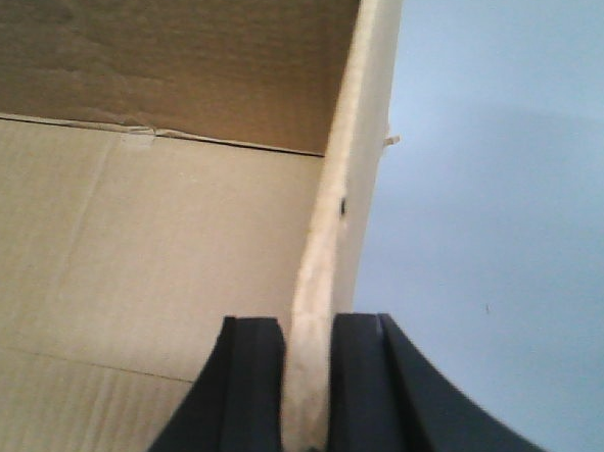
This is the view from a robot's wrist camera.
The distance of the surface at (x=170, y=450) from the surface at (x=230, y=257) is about 0.24 meters.
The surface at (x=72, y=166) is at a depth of 0.34 meters.
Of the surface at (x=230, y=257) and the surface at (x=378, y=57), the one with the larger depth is the surface at (x=230, y=257).
